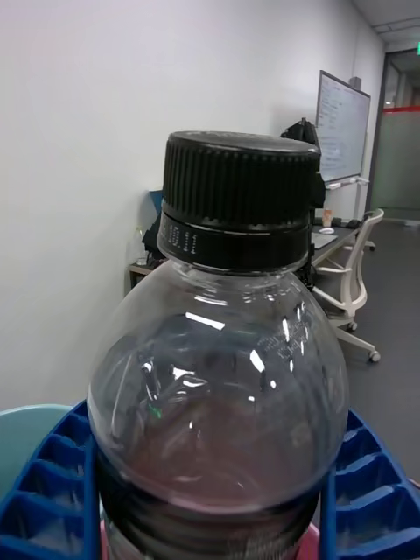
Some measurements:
How far from the camera would you say the surface at [357, 94] is (m)? Leave out the unit.
3.50
How far does the camera sit from the surface at [52, 14] (m)? Leave out the unit.
1.27
Which is farther away in this picture, the surface at [374, 16] or the surface at [76, 290]?
surface at [374, 16]
